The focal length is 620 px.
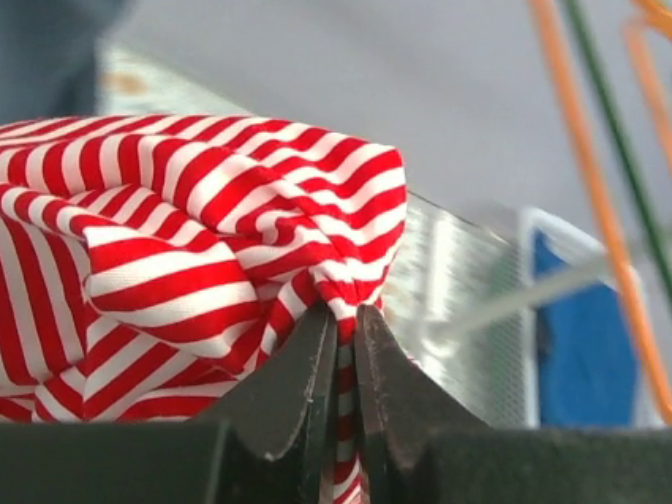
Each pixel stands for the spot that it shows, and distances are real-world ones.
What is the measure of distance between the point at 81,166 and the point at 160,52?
59.4 centimetres

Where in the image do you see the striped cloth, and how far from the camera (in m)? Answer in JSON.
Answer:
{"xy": [127, 264], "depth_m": 0.136}

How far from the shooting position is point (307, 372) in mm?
98

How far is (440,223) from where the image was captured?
84.3cm

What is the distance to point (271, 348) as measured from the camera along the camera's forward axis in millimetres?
136

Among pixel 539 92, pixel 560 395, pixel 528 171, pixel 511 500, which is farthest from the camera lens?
pixel 528 171

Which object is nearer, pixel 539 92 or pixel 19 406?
pixel 19 406

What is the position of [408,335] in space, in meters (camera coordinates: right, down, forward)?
(0.089, 0.102, 0.758)

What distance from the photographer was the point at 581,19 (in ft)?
1.975

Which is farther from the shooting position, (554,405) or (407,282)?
(407,282)

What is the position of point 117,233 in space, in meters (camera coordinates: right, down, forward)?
(-0.050, -0.004, 0.142)

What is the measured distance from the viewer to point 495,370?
797 mm

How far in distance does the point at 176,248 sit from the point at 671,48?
2.166ft

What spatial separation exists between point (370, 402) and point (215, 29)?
0.657 m

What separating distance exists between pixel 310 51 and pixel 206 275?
0.595m

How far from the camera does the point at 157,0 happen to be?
0.648 meters

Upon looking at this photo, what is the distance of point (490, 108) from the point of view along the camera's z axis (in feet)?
2.393

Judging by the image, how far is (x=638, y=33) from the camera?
623mm
